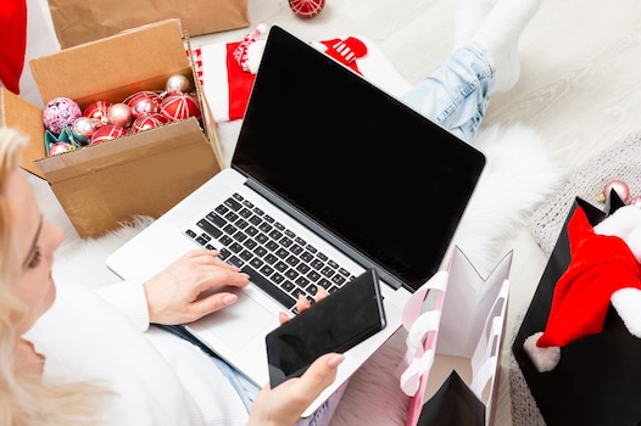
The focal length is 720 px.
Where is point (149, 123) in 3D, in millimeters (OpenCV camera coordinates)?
(-276, -144, 1176)

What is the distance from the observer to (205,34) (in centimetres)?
155

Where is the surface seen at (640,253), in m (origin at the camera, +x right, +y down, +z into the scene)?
(0.38, 0.05, 0.86)

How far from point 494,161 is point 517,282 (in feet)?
0.75

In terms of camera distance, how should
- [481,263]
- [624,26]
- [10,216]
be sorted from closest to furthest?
[10,216] → [481,263] → [624,26]

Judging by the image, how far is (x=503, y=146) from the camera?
1.30 metres

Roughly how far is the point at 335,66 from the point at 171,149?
33cm

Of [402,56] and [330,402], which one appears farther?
[402,56]

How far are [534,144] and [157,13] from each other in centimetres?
77

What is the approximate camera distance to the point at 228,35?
154cm

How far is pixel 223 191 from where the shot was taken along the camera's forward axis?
1058 millimetres

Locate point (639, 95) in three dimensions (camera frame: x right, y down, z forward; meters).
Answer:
(0.60, -0.22, 1.37)

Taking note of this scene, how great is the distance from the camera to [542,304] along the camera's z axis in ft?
3.26

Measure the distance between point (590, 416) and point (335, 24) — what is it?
0.95 meters

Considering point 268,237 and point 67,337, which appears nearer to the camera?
point 67,337

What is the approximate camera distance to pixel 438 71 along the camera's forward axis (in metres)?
1.26

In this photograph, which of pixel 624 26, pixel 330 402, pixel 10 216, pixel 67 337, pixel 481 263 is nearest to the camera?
pixel 10 216

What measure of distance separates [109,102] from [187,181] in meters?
0.24

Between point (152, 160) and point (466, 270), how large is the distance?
1.64 feet

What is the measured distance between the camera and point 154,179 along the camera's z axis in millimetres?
1134

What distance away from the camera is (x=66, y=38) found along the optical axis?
4.69 feet

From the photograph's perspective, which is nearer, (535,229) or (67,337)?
(67,337)

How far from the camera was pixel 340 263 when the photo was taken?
0.99m
